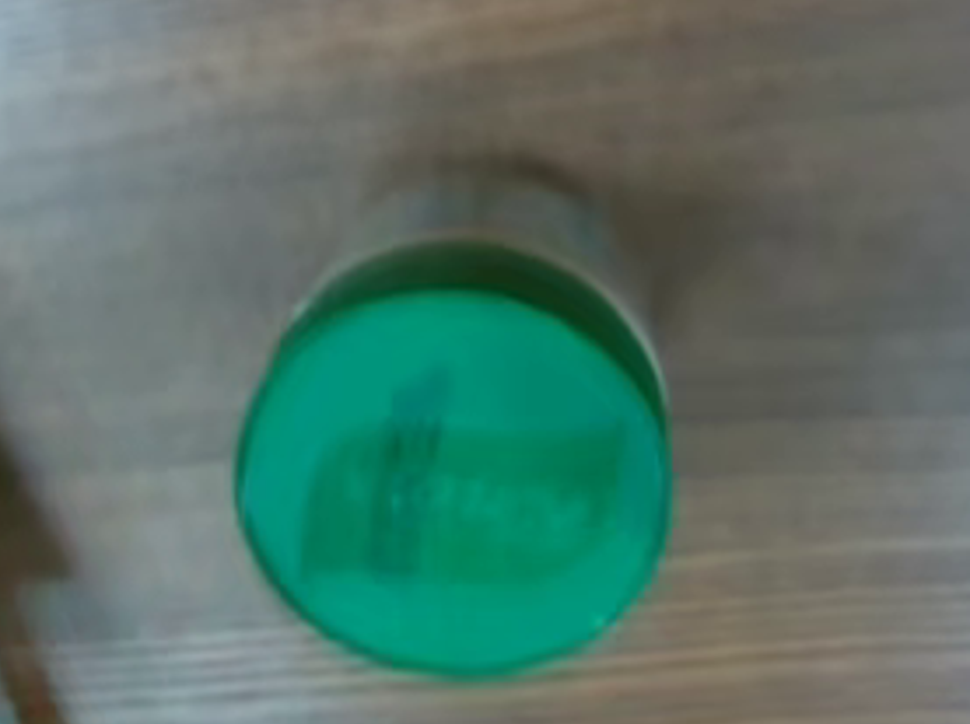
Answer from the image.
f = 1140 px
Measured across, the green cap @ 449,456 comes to 6.1 centimeters.
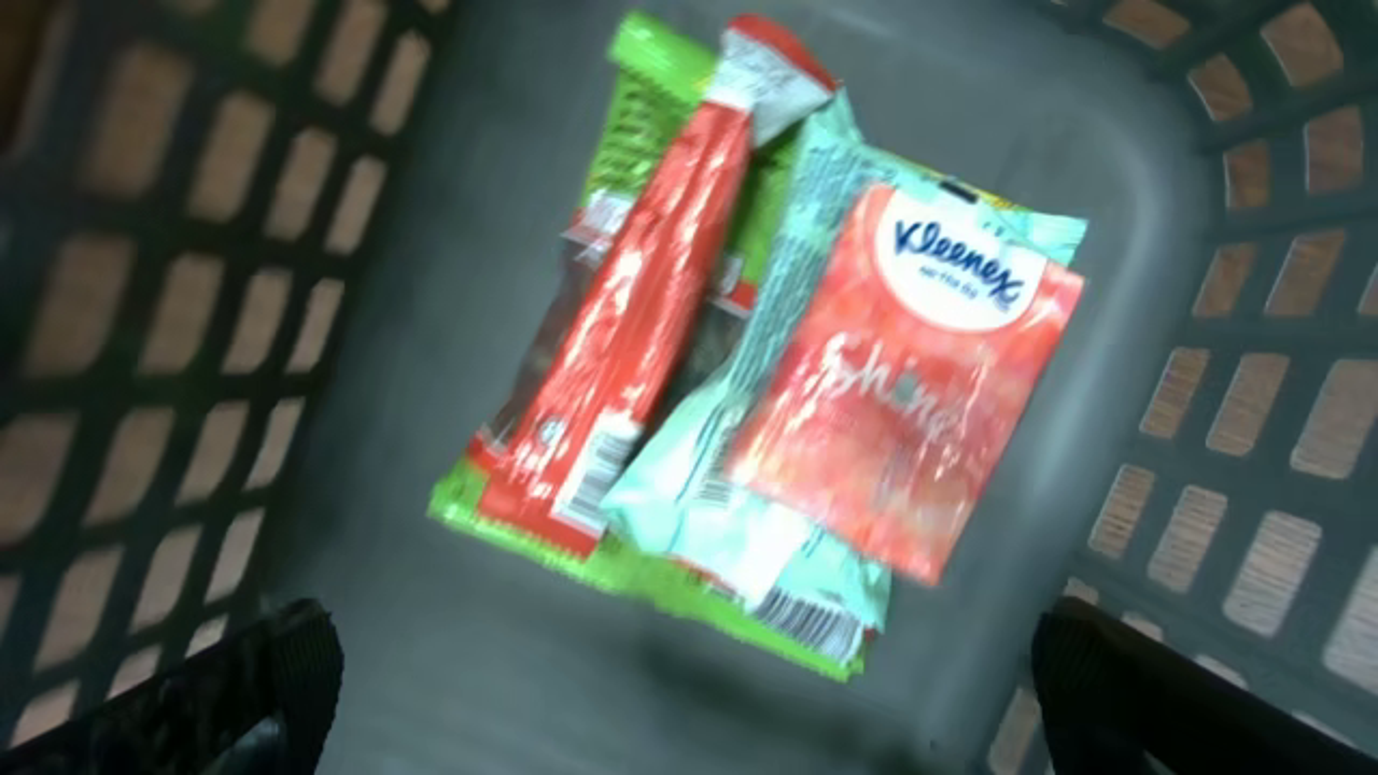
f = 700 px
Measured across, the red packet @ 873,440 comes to 4.9 centimeters.
